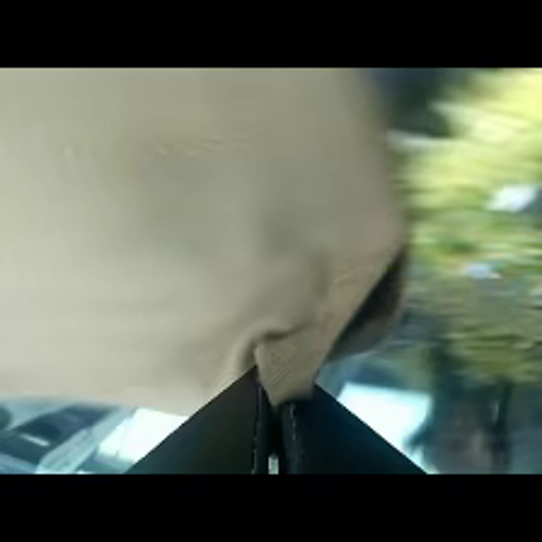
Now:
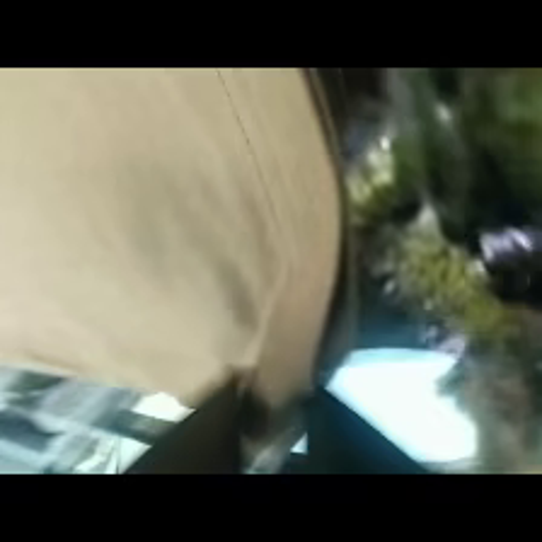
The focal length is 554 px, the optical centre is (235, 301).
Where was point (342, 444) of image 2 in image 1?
on the gripper
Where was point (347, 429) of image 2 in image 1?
on the gripper
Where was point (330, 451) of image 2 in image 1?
on the gripper
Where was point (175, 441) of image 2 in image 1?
on the gripper
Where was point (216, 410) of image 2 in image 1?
on the gripper
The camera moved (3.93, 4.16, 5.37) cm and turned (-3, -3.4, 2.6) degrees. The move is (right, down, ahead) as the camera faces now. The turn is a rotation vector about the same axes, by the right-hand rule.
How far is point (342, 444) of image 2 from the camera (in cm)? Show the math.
Same point in image 1: it moves with the camera, so can't triangulate
Depth by eye ≈ 11.4 cm
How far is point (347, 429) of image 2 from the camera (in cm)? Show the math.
Same point in image 1: it moves with the camera, so can't triangulate
Depth by eye ≈ 12.0 cm
